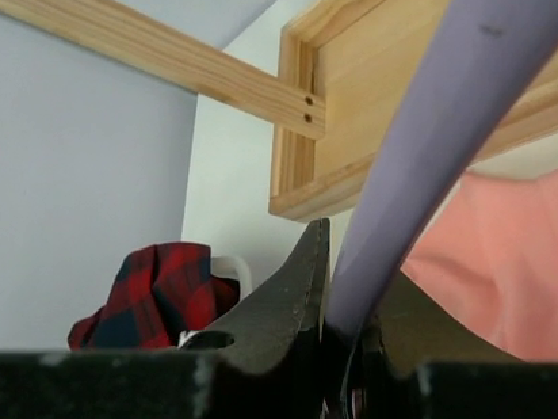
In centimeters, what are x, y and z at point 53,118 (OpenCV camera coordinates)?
(-35.3, -14.2, 88.6)

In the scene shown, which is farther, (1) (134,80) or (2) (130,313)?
(1) (134,80)

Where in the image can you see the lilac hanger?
(484, 69)

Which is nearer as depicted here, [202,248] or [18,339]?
[202,248]

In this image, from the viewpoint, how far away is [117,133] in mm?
937

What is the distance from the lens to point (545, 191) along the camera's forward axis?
0.34 metres

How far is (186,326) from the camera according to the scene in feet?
1.48

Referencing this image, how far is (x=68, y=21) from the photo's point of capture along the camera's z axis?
0.45 m

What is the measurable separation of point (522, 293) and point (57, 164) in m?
0.75

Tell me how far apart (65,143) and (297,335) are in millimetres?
884

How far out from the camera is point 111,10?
18.43 inches

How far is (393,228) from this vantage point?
68 millimetres

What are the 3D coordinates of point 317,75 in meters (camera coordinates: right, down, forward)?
(0.047, -0.159, 0.638)

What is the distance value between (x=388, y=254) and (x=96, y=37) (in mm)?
447

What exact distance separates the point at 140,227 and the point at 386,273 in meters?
0.86

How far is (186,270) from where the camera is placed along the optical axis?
0.47m

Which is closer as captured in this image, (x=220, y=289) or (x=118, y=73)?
(x=220, y=289)

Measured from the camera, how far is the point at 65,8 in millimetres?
447
